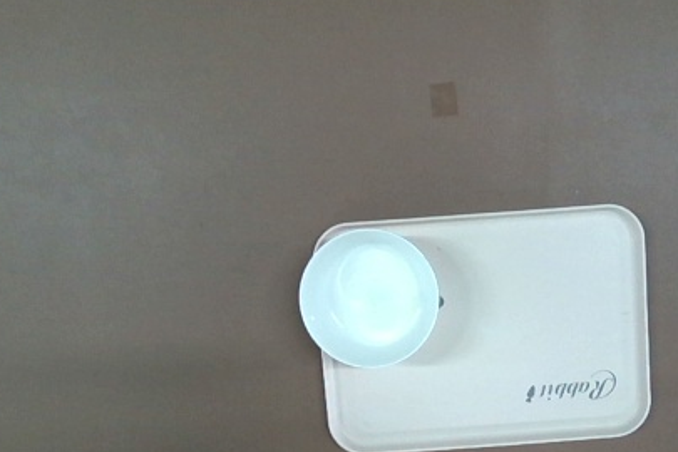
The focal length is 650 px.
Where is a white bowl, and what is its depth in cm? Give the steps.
Location: (369, 283)
Edges: (300, 298), (437, 298)
Span in the image = 437 − 300 = 137 px
Physical span ≈ 11.9 cm
Depth = focal length × physical span / span in the image = 650 × 11.9 / 137 = 56.5 cm
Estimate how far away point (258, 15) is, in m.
0.582
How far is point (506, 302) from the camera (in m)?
0.611
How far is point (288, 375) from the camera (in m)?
0.619
